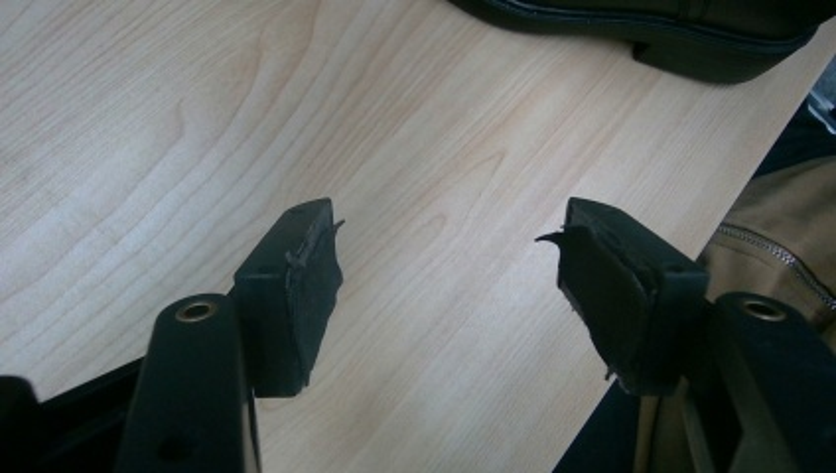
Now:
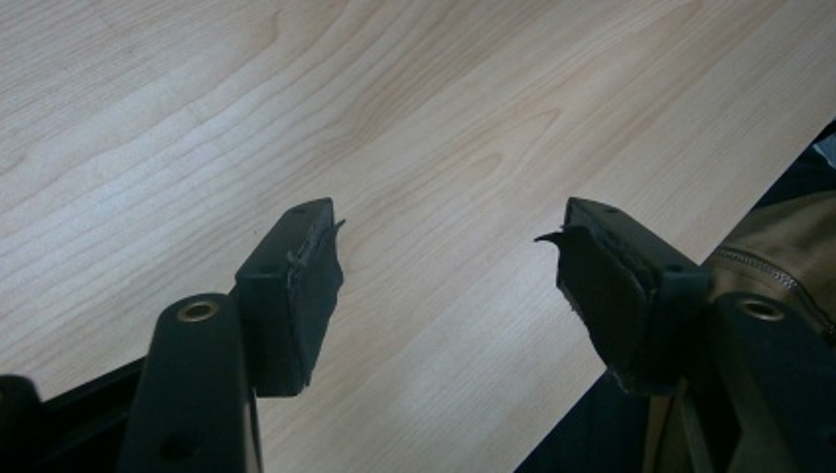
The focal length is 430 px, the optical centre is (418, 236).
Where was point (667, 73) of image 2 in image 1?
[617, 88]
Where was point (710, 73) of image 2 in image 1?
[664, 78]
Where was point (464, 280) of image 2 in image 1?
[423, 358]
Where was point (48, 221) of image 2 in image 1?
out of view
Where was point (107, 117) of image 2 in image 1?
[10, 256]
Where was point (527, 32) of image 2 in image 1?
[458, 71]
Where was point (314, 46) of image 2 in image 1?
[226, 133]
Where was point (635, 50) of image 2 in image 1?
[580, 68]
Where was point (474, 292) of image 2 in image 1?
[435, 369]
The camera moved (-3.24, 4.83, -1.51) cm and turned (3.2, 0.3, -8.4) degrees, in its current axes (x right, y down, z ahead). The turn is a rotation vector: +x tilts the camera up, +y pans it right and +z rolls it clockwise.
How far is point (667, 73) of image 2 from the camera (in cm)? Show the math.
In image 1: (617, 88)
Lens distortion: small
Without the rotation = (617, 88) rotated by (-3.2, -0.3, 8.4) degrees = (629, 144)
Disparity in y = 144 - 73 = 71 px
Pixels from centre = 144 - 236 = -92 px
Depth = (focal length · move down - pixels from centre · move ahead) / disparity = (430 · 4.83 - (-92) · (-1.51)) / 71 = (2076.9 - 138.92) / 71 = 1937.98 / 71 = 27.3 cm
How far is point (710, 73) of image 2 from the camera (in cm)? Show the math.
In image 1: (664, 78)
Lens distortion: small
Without the rotation = (664, 78) rotated by (-3.2, -0.3, 8.4) degrees = (675, 142)
Disparity in y = 142 - 73 = 69 px
Pixels from centre = 142 - 236 = -94 px
Depth = (focal length · move down - pixels from centre · move ahead) / disparity = (430 · 4.83 - (-94) · (-1.51)) / 69 = (2076.9 - 141.94) / 69 = 1934.96 / 69 = 28.0 cm
